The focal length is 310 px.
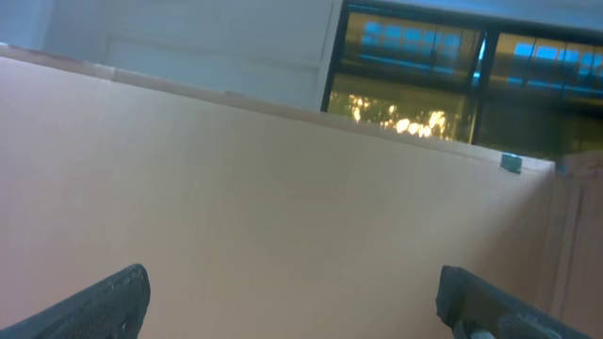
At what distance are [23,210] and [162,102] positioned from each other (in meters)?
0.42

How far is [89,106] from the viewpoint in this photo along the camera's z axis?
0.72 meters

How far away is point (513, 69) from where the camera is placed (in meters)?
2.16

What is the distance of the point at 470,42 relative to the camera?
2.18m

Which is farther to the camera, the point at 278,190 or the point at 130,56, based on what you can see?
the point at 130,56

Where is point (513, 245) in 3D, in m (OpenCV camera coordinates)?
(0.484, 0.173, 0.683)

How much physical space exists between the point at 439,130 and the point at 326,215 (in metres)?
1.82

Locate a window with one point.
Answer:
(424, 86)

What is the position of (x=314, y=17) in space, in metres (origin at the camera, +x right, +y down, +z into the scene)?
(0.113, -1.087, 2.187)

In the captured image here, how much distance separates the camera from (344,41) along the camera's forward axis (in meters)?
2.22

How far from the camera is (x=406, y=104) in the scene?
221.8 centimetres

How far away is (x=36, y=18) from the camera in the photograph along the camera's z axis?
214.7 cm

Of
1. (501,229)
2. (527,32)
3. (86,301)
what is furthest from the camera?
(527,32)

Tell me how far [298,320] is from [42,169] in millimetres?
701

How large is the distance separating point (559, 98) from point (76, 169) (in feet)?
9.26

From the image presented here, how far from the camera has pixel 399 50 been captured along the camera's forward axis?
2.21m

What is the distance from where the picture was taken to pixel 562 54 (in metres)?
2.15

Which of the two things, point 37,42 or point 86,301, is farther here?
point 37,42

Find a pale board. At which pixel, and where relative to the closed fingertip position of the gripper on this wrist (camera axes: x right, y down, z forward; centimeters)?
(284, 207), offset (-3.3, 5.4, 60.6)
